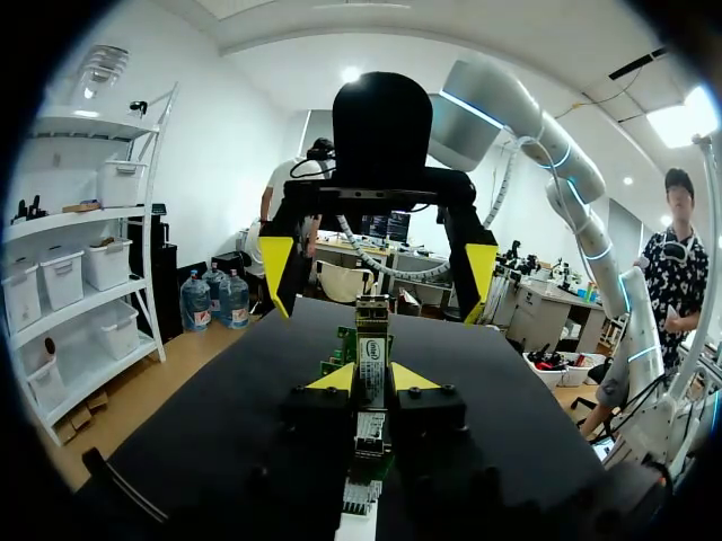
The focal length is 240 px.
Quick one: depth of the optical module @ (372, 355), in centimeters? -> 10.3 centimeters
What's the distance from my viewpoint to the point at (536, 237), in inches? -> 107.2 inches
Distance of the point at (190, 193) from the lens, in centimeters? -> 162.5 centimeters
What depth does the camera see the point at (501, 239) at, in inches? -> 111.4 inches
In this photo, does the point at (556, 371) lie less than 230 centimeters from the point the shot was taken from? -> yes
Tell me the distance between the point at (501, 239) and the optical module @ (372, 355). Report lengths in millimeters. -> 3276 millimeters
